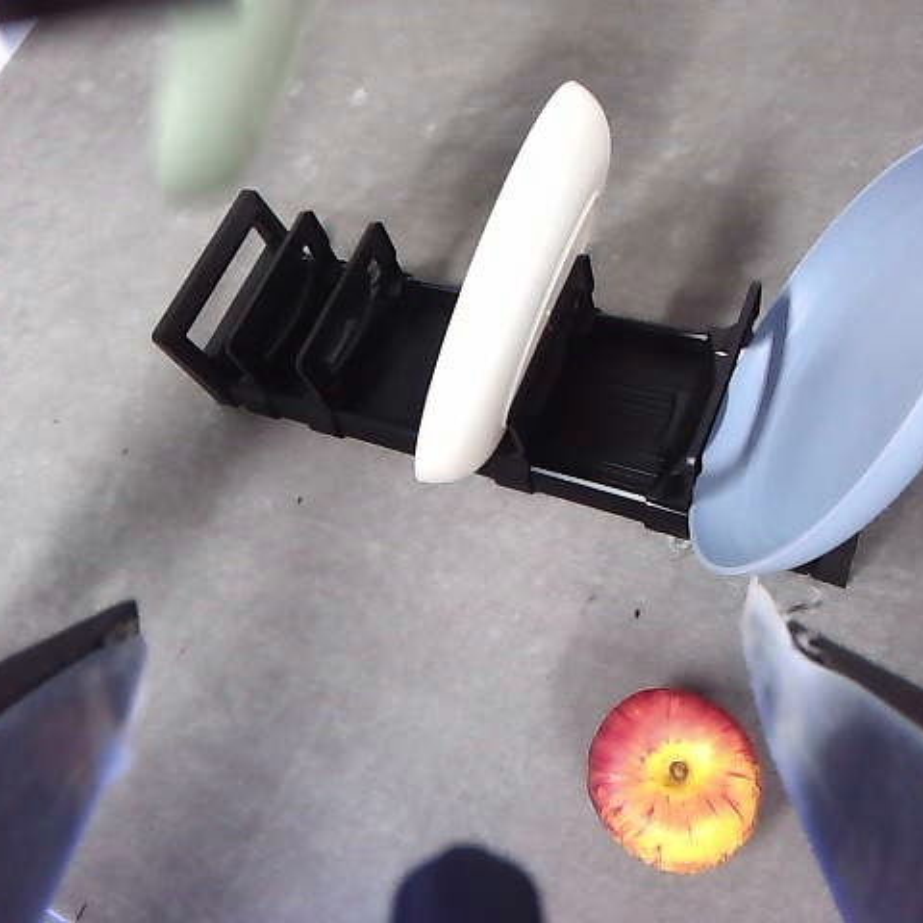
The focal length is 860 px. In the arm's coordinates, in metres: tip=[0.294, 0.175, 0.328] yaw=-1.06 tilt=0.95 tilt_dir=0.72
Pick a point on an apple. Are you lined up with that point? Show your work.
Apple: pixel (675, 789)
Going straight down, the gripper lands at: (634, 868)
Error right in the image ≈ 0.024 m
Error up in the image ≈ 0.020 m
Image right, in the arm's axes = (cos(yaw), sin(yaw)) = (cos(-1.06), sin(-1.06)) = (0.489, -0.872)
Image up, in the arm's axes = (-sin(yaw), cos(yaw)) = (0.872, 0.489)
Move = error right * image right + error up * image up = 0.024 * (0.489, -0.872) + 0.020 * (0.872, 0.489) = (0.029, -0.011) m
Target = tip + move = (0.294, 0.175) + (0.029, -0.011) = (0.323, 0.164) m
Distance to move = sqrt(0.029^2 + (-0.011)^2) = 0.031 m
Lined up (within 0.02 m)? 0.031 >= 0.02, so no
